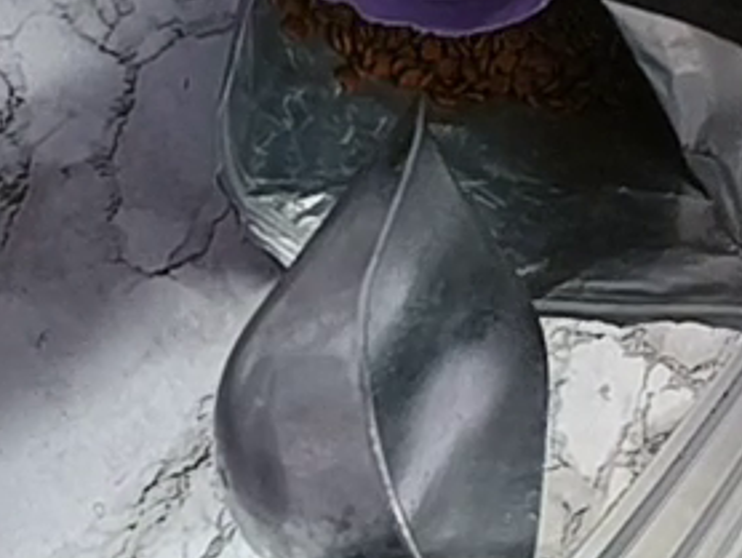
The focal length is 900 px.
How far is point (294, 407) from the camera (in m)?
0.110
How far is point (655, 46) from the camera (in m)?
0.227
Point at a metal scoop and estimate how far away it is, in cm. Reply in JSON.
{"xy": [388, 385], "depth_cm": 10.9}
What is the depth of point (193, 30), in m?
0.258
